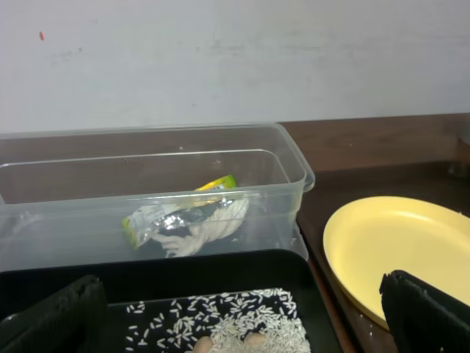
Can you tell me the distance from the gripper's fingers to the yellow plate seen at (388, 233)?
1: 19.4 inches 2: 11.8 inches
Answer:
2
Of the brown serving tray seen at (448, 184) and the black tray seen at (157, 280), which is nearer to your fingertips?
1: the brown serving tray 2: the black tray
Answer:
2
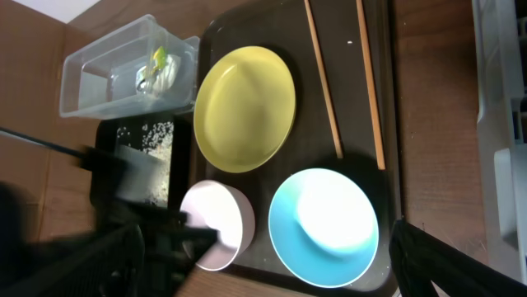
Can you tell me the distance from the gripper's fingers to the black tray seen at (266, 24)?
1: 3.0 inches 2: 14.7 inches 3: 5.1 inches 4: 8.6 inches
Answer:
2
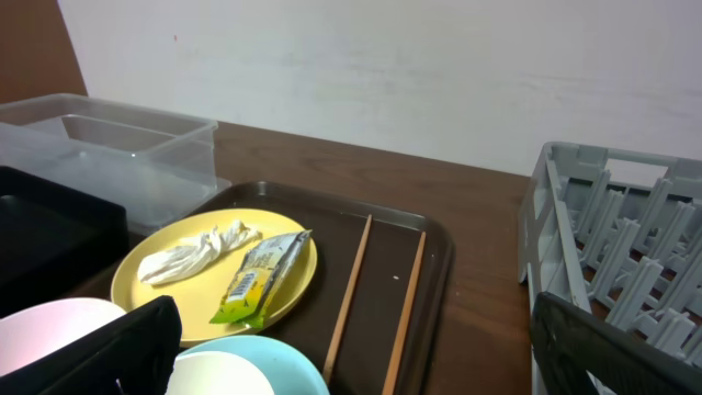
Can you tell me the distance from the gripper's fingers to the brown serving tray seen at (330, 214)?
1: 55.8 inches 2: 28.0 inches 3: 14.1 inches
Answer:
3
